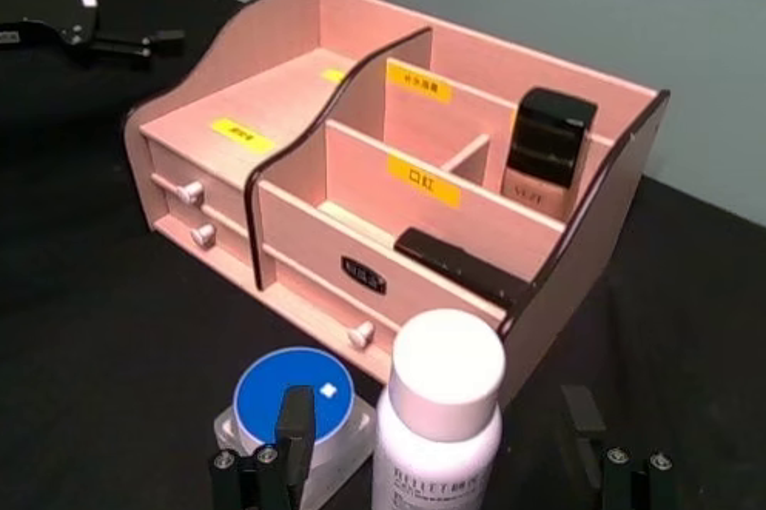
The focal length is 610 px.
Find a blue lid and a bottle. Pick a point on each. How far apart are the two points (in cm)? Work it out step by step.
Blue lid: at (298, 365), depth ~ 28.8 cm
Bottle: at (438, 419), depth ~ 18.3 cm
Gap in the image plane ~ 6.2 cm
Depth gap = 28.8 - 18.3 = 10.5 cm
Total distance = sqrt(gap in the image plane**2 + depth gap**2) = sqrt(6.2**2 + 10.5**2) = 12.2 cm
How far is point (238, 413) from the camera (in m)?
0.266
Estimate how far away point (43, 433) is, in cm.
31.1
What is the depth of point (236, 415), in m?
0.265
